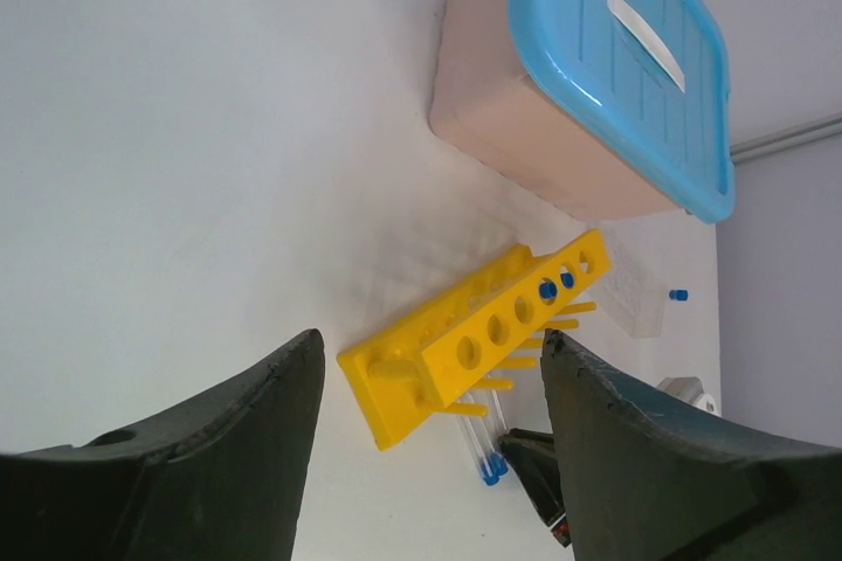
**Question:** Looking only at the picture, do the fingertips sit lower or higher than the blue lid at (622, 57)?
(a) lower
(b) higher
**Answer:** a

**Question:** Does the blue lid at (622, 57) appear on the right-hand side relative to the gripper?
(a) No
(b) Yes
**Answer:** b

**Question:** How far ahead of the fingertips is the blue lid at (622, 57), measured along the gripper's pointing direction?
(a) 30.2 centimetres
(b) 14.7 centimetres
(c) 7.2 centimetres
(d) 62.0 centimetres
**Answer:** a

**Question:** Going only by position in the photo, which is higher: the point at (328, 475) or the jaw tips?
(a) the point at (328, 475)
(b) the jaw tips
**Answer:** b

